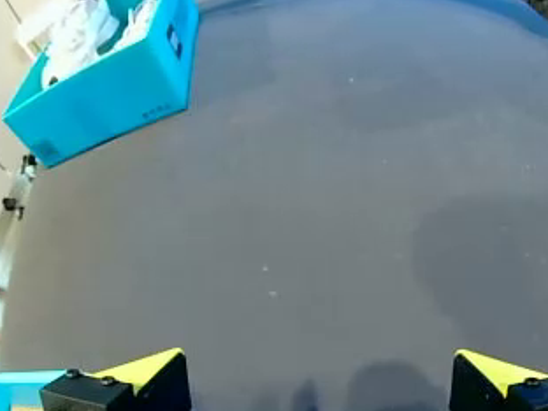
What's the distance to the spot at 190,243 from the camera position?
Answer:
I'd estimate 40.9 centimeters.
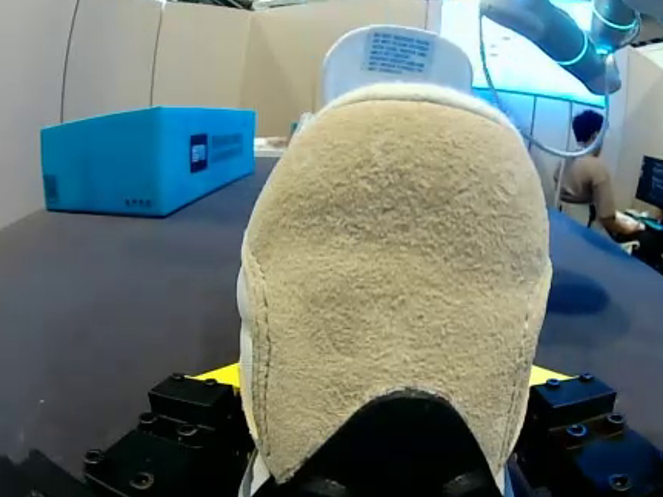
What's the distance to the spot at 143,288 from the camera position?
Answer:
I'd estimate 22.4 centimeters.
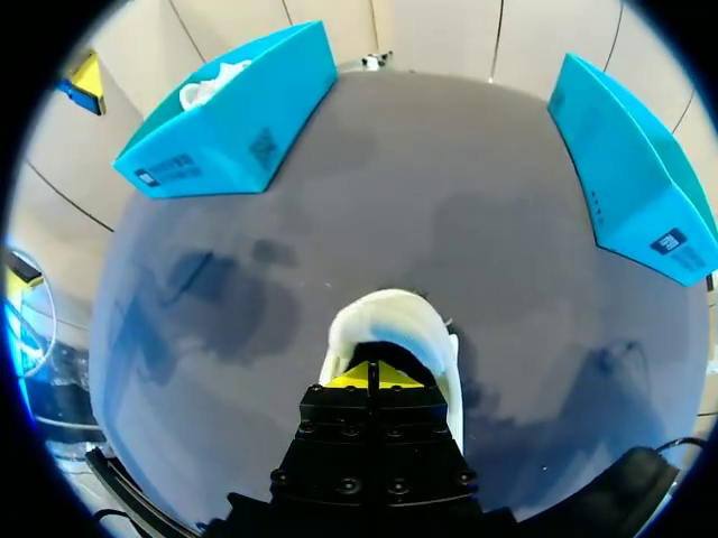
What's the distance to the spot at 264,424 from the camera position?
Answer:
I'd estimate 17.4 centimeters.
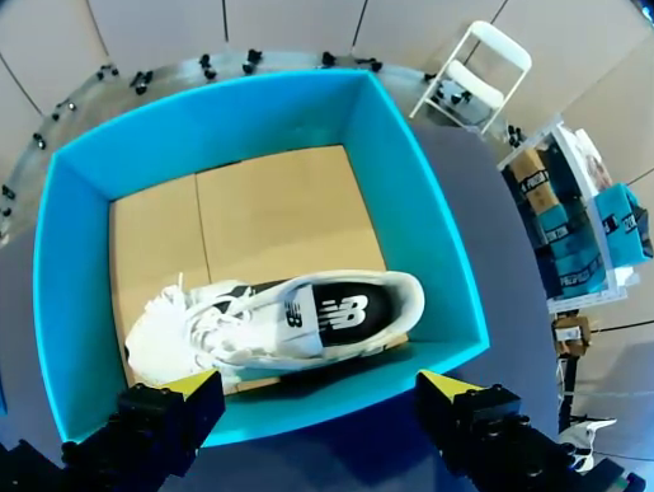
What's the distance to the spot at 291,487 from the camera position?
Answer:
I'd estimate 22.2 centimeters.
